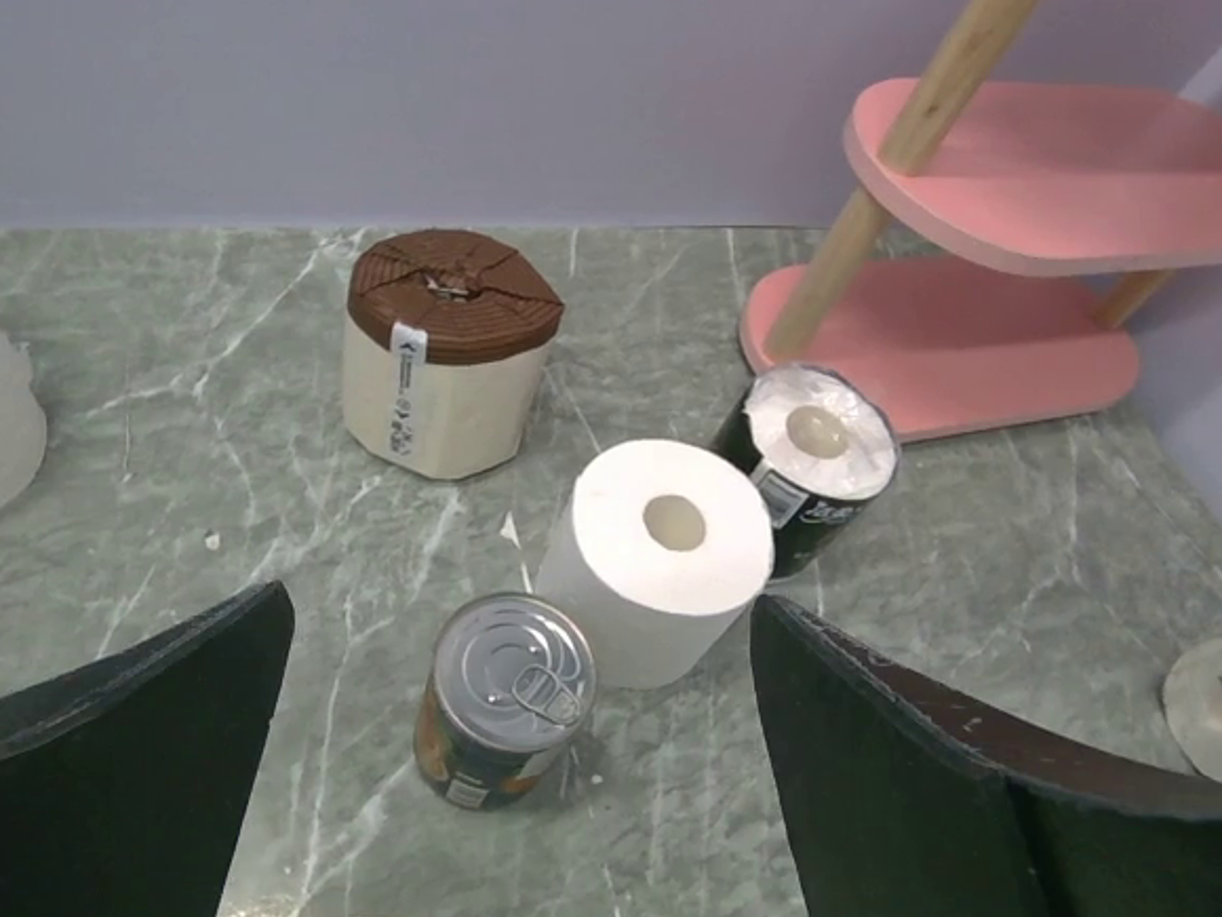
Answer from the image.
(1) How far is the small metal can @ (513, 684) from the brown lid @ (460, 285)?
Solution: approx. 23.5cm
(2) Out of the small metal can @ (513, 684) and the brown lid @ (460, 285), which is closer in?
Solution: the small metal can
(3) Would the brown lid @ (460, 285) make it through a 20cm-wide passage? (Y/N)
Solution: Y
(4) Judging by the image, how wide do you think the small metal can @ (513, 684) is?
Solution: approx. 6.9cm
